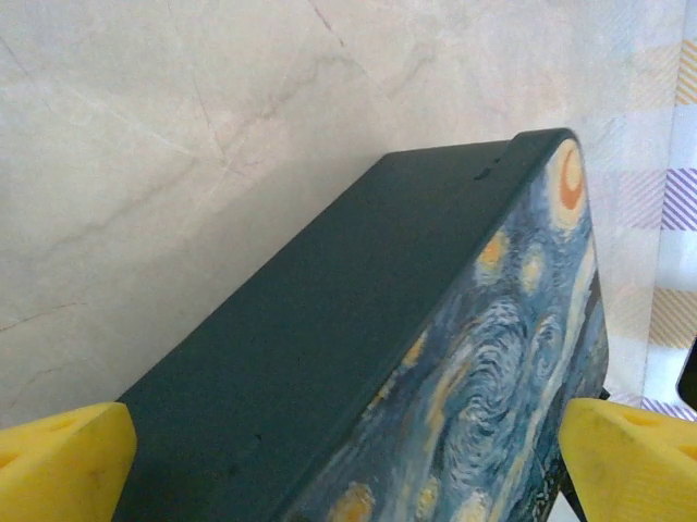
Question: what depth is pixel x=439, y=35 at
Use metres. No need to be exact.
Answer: 0.20 m

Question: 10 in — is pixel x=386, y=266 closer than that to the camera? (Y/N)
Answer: Y

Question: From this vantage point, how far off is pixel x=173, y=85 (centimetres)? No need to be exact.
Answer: 12 cm

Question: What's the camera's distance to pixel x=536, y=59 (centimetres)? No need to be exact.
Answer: 28 cm

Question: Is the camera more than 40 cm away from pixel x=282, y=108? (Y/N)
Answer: N

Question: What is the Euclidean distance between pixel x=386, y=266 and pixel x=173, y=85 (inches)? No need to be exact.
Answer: 3 in

